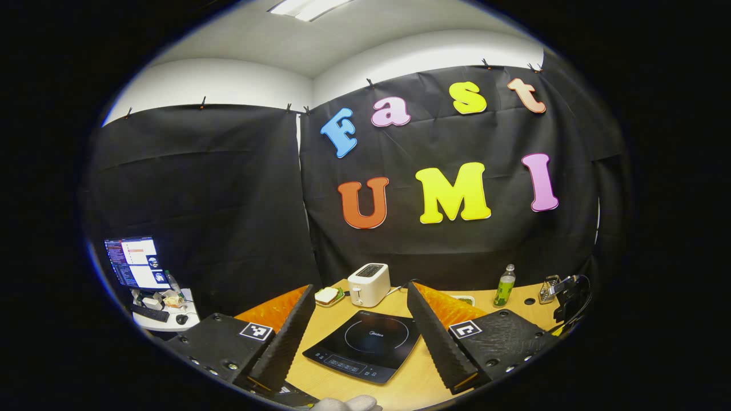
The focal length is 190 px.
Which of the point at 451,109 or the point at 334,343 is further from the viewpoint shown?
the point at 451,109

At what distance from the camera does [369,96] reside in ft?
3.115

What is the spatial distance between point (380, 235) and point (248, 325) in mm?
925

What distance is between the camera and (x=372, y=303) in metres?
0.679

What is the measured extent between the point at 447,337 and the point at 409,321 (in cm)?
56.4

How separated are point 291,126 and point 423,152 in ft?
3.324

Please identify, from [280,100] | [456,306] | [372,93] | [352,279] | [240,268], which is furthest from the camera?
[280,100]

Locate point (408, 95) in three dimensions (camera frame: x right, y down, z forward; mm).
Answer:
(250, -727, 828)

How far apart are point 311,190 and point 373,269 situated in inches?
28.80

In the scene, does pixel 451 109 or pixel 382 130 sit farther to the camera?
pixel 382 130

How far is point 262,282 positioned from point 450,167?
49.98 inches

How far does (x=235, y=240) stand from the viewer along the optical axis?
0.843 metres

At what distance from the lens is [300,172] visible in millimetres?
1229

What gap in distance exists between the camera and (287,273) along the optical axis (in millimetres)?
1031

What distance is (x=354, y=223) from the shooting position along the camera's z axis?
1.042 meters

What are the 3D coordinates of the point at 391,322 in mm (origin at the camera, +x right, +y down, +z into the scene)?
(91, 431, 498)

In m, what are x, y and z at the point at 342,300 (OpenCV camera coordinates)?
(-0.100, 0.488, 0.759)

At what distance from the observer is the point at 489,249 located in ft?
2.288

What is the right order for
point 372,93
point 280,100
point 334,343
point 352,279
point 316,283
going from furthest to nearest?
point 280,100
point 316,283
point 372,93
point 352,279
point 334,343

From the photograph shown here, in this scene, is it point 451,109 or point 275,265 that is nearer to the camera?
point 451,109

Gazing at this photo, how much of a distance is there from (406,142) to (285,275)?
1143 mm

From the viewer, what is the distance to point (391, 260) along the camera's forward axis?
0.938m

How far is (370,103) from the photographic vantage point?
949 millimetres
